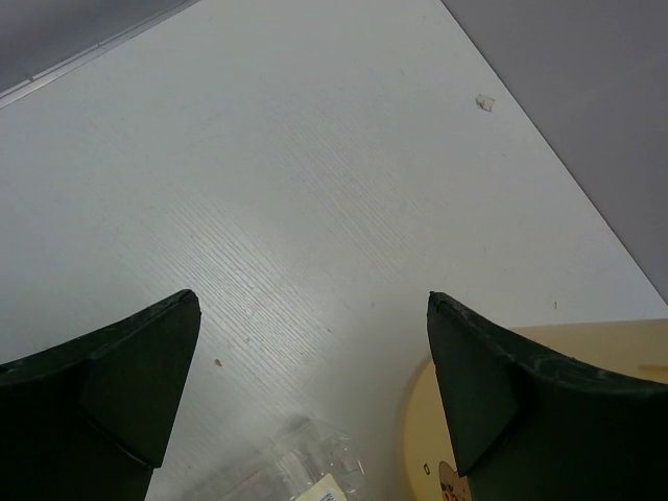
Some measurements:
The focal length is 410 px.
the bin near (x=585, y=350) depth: 255 mm
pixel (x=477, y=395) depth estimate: 101 mm
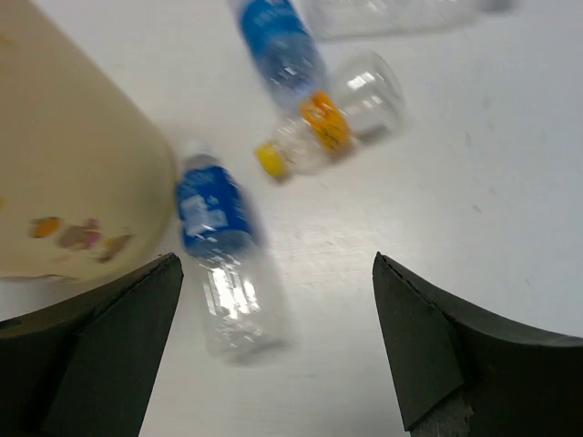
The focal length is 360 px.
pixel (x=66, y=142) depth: 241 mm
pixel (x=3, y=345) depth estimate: 60 mm
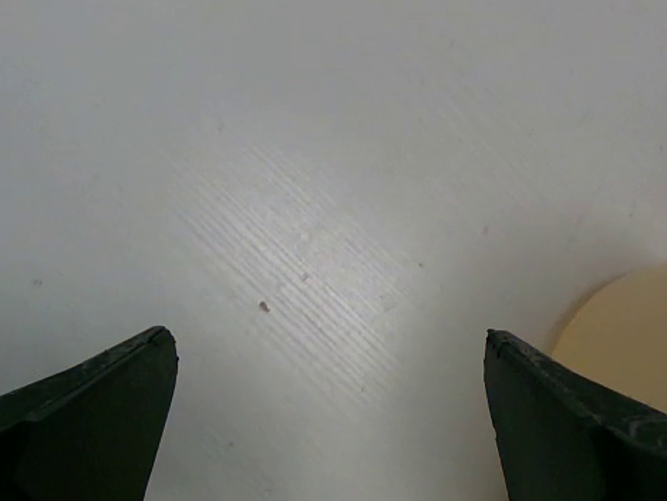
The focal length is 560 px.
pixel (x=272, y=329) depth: 322 mm
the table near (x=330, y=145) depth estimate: 343 mm
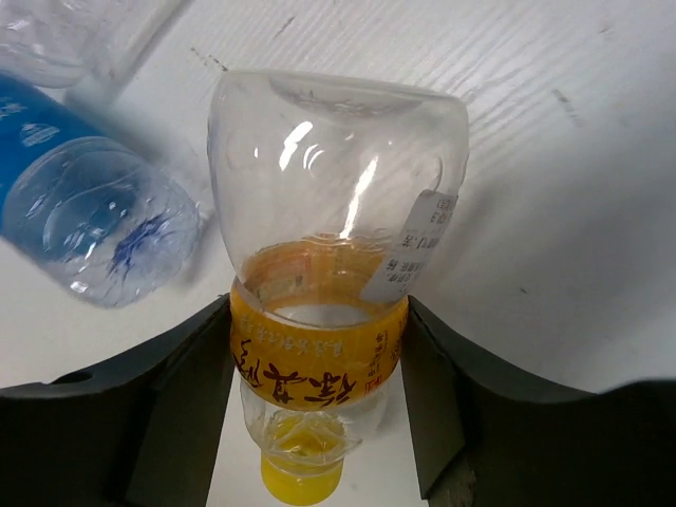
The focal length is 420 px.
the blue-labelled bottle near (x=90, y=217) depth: 157 mm
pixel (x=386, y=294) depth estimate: 120 mm
